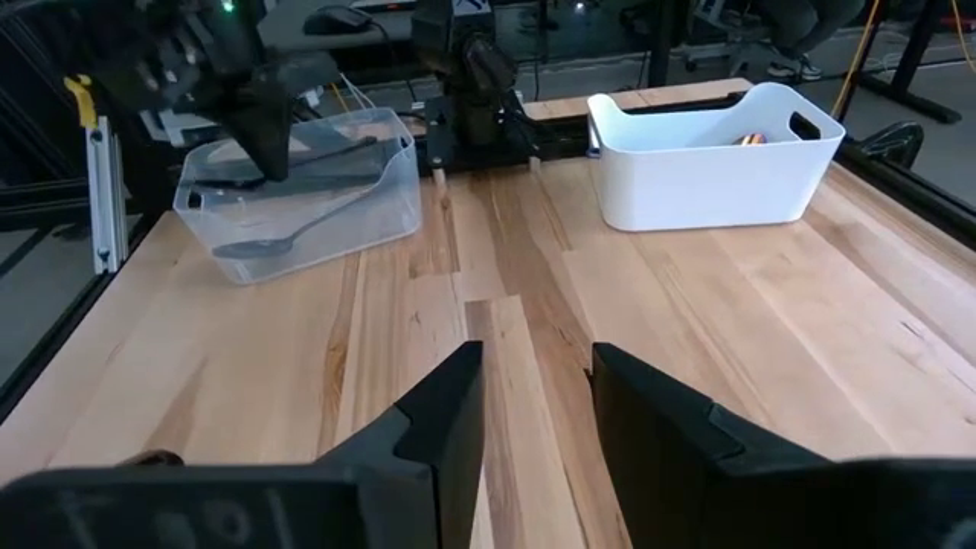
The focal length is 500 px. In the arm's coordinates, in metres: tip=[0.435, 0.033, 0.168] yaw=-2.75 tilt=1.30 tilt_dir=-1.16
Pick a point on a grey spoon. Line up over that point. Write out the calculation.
Grey spoon: pixel (272, 246)
Spot straight below the gripper: below the image
Error right in the image: about -0.215 m
Error up in the image: about 0.276 m
Image right, in the arm's axes = (cos(yaw), sin(yaw)) = (cos(-2.75), sin(-2.75)) = (-0.924, -0.382)
Image up, in the arm's axes = (-sin(yaw), cos(yaw)) = (0.382, -0.924)
Move = error right * image right + error up * image up = -0.215 * (-0.924, -0.382) + 0.276 * (0.382, -0.924) = (0.304, -0.173) m
New position = tip + move = (0.435, 0.033) + (0.304, -0.173) = (0.739, -0.140) m
Length of the move = sqrt(0.304^2 + (-0.173)^2) = 0.350 m
Lined up already (within 0.02 m)? 0.350 >= 0.02, so no
